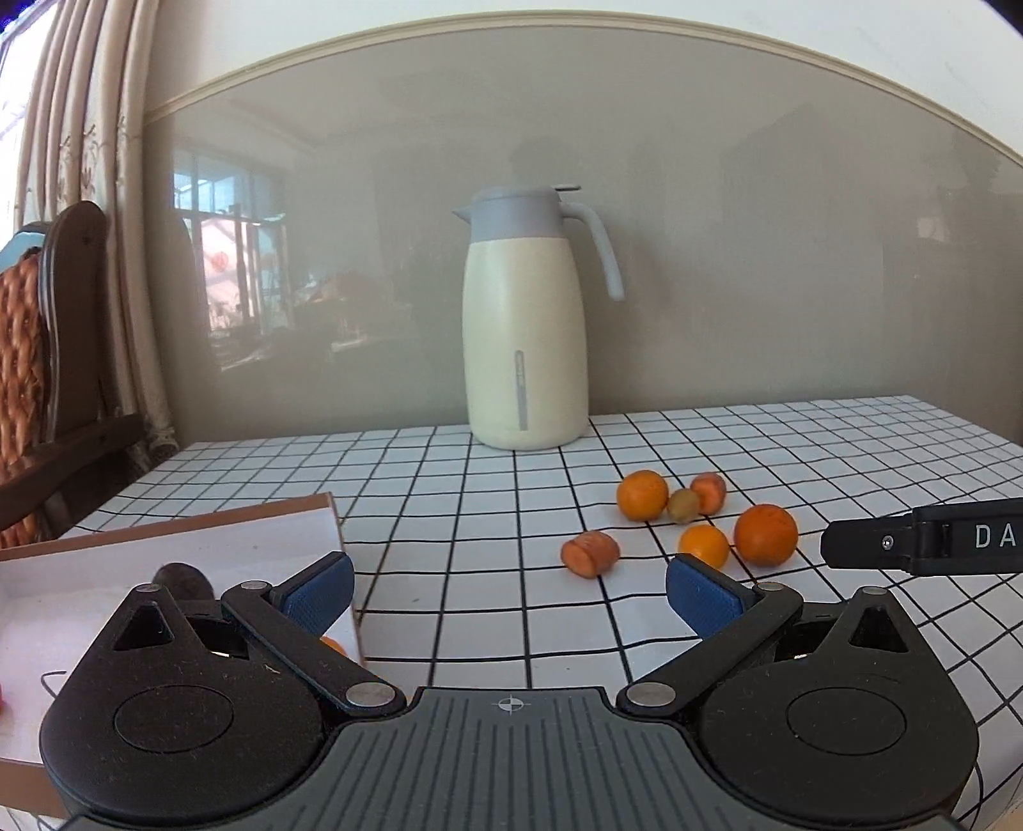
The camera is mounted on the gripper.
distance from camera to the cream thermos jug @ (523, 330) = 45cm
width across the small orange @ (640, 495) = 4cm
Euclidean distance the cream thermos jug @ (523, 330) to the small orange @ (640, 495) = 20cm
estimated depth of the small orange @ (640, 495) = 33cm
